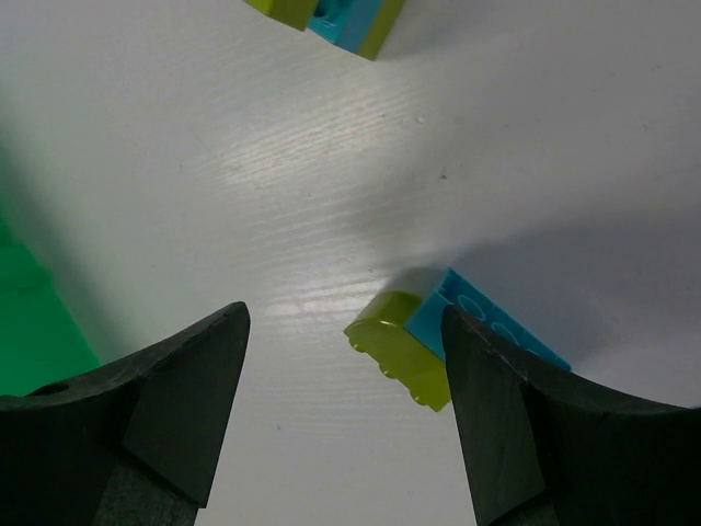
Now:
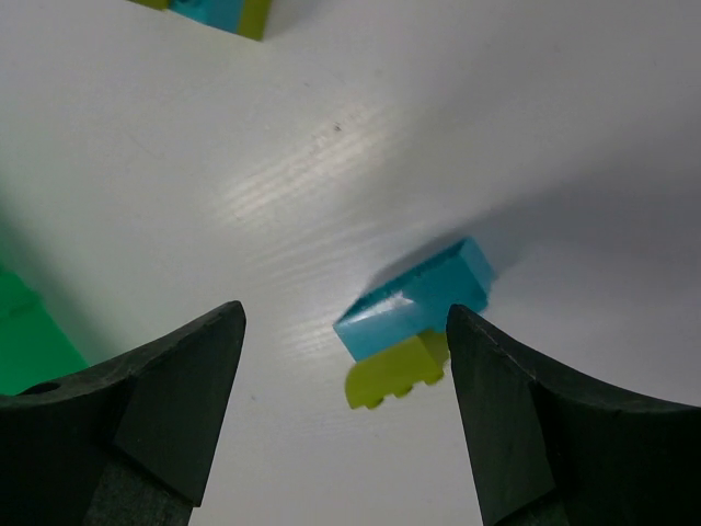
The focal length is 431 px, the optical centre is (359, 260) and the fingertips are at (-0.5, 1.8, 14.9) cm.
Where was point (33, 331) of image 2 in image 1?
[39, 313]
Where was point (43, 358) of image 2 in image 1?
[48, 344]
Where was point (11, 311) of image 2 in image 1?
[19, 291]
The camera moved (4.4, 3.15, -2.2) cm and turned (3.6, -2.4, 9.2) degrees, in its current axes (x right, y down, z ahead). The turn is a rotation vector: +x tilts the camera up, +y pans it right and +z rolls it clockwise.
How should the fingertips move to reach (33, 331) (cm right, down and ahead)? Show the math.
Same point in image 1: (39, 313)
Lens distortion: small
Without the rotation = (39, 313) rotated by (-3.6, 2.4, -9.2) degrees = (77, 387)
Parallax in y = 387 − 331 = 56 px
Pixels from centre = 387 − 260 = 127 px
Depth = (focal length × move down − pixels from centre × move ahead) / parallax = (431 × 3.15 − 127 × (-2.2)) / 56 = (1357.65 − (-279.4)) / 56 = 1637.05 / 56 = 29.2 cm
Right of the camera ≈ -22.4 cm
Down from the camera ≈ 4.9 cm
From the fingertips = (right, down, depth) − fingertips = (-22.4, 4.9, 29.2) − (-0.5, 1.8, 14.9) = (-21.9, 3.1, 14.3) cm
If I closed now, would that point be between the fingertips? no
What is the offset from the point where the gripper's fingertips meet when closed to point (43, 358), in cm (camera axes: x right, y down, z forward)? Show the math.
Same point in image 1: (48, 344)
Lens distortion: small
Without the rotation = (48, 344) rotated by (-3.6, 2.4, -9.2) degrees = (89, 417)
Parallax in y = 417 − 358 = 59 px
Pixels from centre = 417 − 260 = 157 px
Depth = (focal length × move down − pixels from centre × move ahead) / parallax = (431 × 3.15 − 157 × (-2.2)) / 59 = (1357.65 − (-345.4)) / 59 = 1703.05 / 59 = 28.9 cm
Right of the camera ≈ -21.5 cm
Down from the camera ≈ 6.6 cm
From the fingertips = (right, down, depth) − fingertips = (-21.5, 6.6, 28.9) − (-0.5, 1.8, 14.9) = (-21.0, 4.8, 14.0) cm
If I closed now, would that point be between the fingertips? no
